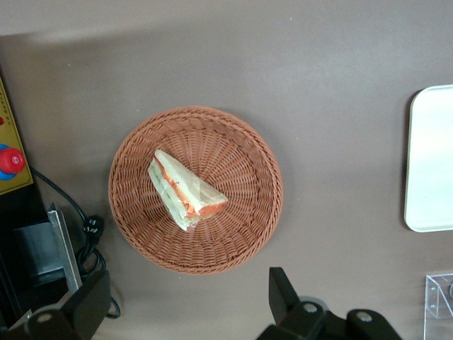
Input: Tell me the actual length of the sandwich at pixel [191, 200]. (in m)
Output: 0.135 meters
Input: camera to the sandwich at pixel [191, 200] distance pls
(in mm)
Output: 425 millimeters
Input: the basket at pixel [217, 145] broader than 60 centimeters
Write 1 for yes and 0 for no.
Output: 0
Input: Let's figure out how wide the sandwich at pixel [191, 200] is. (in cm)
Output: 7.4 centimeters
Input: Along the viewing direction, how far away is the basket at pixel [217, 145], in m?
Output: 0.481 meters
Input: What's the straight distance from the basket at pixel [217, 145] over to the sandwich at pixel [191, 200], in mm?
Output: 113 millimeters
